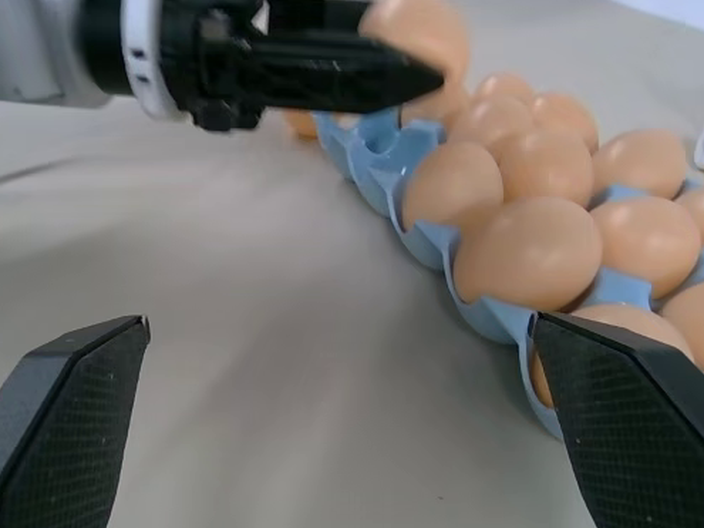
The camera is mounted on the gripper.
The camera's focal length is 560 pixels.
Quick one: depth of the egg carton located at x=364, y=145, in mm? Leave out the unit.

289

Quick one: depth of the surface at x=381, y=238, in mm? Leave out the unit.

273

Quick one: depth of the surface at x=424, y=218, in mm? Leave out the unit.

233

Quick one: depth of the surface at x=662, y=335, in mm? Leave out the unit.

173

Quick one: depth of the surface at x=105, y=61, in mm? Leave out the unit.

214

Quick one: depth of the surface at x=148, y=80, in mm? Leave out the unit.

204

